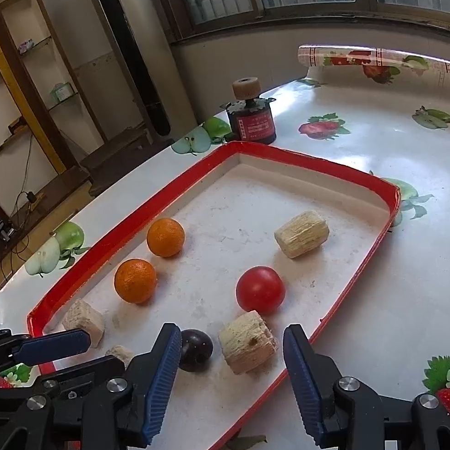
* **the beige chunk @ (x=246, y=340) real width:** 2.9 cm
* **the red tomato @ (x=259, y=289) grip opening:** 3.2 cm
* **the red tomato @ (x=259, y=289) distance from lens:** 17.8 cm
